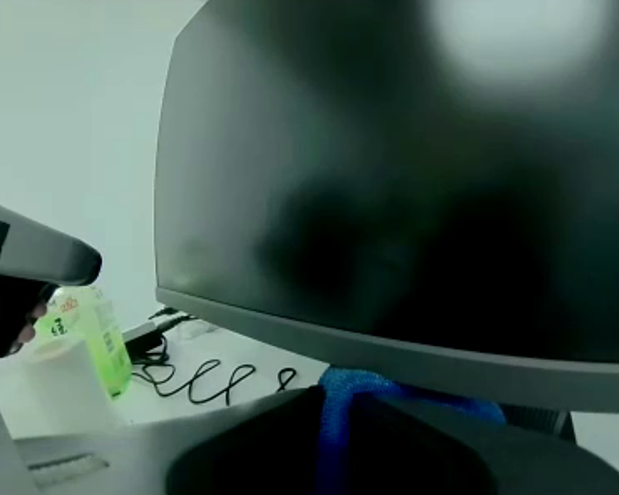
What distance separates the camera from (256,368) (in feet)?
1.064

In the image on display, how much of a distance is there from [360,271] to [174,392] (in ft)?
1.037

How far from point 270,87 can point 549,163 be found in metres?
0.145

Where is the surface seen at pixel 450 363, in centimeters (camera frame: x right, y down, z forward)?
(5.1, 4.2, 7.7)

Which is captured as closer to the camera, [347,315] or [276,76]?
[347,315]

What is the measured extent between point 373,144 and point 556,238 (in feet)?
0.249

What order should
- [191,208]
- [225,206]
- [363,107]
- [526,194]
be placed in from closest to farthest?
[526,194], [363,107], [225,206], [191,208]

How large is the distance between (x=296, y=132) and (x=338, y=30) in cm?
5.9

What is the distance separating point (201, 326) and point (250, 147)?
0.416 m

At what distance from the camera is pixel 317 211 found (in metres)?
0.117

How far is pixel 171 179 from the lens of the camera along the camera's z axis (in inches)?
8.89

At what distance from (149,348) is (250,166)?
0.390 metres

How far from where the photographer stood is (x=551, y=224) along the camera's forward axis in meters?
0.058

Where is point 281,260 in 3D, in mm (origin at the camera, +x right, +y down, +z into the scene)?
(-15, 6, 133)

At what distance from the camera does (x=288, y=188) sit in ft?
0.423

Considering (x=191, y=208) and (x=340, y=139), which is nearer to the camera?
(x=340, y=139)

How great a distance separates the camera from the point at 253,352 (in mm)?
368

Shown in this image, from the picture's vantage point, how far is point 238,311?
15.5cm

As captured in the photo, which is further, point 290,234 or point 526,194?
point 290,234

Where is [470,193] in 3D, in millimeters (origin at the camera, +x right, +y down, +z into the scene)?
(54, -19, 75)

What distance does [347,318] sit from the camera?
10.7 centimetres

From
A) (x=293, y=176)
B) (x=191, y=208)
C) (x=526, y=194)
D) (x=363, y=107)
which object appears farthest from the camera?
(x=191, y=208)

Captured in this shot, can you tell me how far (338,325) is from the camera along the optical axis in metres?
0.110
